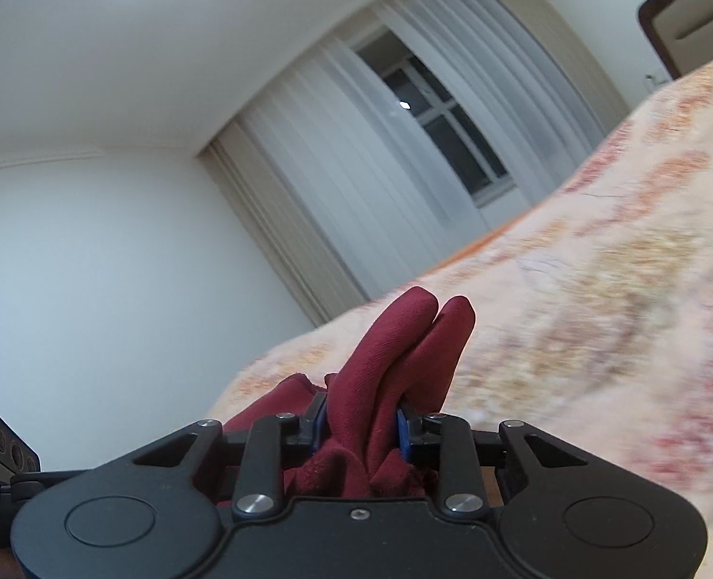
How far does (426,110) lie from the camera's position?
10.036ft

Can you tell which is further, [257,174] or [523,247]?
[257,174]

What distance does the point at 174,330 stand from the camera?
1.838 m

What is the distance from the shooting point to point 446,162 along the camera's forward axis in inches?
96.72

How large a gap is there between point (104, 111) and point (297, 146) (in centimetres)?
156.2

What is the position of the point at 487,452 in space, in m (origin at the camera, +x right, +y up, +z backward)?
(0.035, -0.043, -0.084)

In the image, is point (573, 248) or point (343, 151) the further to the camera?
point (343, 151)

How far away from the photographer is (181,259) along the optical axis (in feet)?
7.091

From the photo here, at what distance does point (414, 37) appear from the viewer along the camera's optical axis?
2.230 m

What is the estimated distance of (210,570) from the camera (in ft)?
0.117

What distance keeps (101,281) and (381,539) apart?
6.732 ft

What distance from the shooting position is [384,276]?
2802 millimetres

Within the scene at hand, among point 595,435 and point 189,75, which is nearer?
point 595,435

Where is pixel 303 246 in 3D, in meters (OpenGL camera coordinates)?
(-0.436, 0.351, -2.892)

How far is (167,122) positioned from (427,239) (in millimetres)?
2255

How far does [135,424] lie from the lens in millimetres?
1352

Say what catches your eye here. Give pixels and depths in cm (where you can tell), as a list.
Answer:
- red garment (395, 354)
- bedspread (618, 297): 24.4 cm

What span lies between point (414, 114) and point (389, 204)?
3.788 feet
